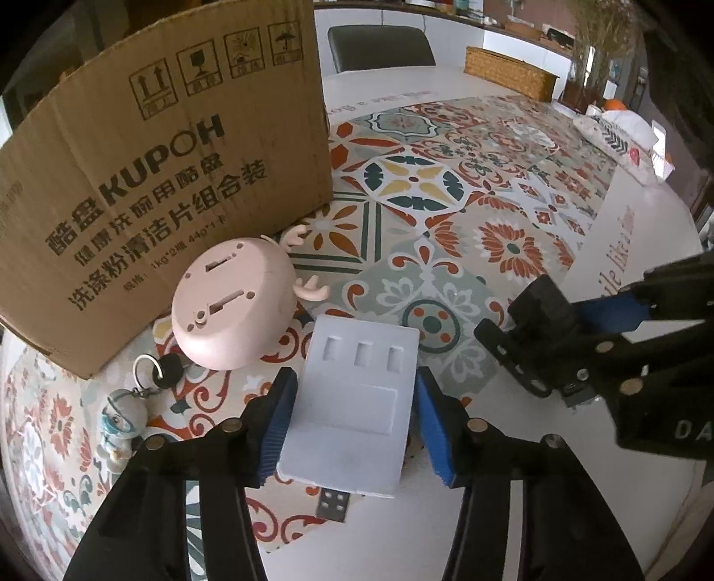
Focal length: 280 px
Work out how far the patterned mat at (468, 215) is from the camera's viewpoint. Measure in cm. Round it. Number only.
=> 19
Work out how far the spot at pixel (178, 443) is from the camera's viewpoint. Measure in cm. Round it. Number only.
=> 7
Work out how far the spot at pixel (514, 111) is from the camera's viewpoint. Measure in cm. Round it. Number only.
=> 35
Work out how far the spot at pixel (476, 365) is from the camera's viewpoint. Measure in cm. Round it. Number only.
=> 13
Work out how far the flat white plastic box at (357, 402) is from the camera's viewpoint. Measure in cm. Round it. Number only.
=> 11
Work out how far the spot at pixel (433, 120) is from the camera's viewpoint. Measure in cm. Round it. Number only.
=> 29
